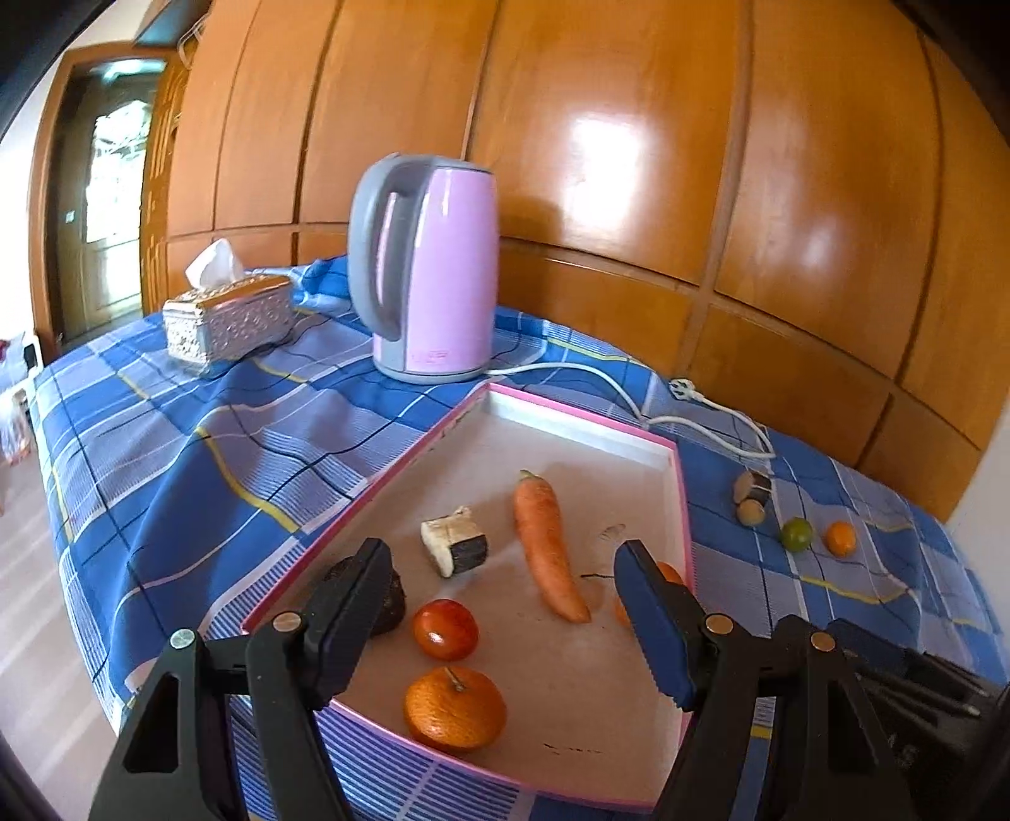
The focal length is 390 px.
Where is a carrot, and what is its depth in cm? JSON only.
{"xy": [534, 503], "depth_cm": 22.7}
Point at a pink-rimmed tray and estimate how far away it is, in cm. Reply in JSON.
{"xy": [591, 731], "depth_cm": 13.4}
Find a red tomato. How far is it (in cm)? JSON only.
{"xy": [447, 634], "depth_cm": 15.0}
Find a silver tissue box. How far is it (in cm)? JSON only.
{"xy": [215, 326], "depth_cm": 34.7}
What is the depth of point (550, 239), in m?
0.502
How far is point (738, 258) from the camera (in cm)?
41.7
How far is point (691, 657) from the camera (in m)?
0.064
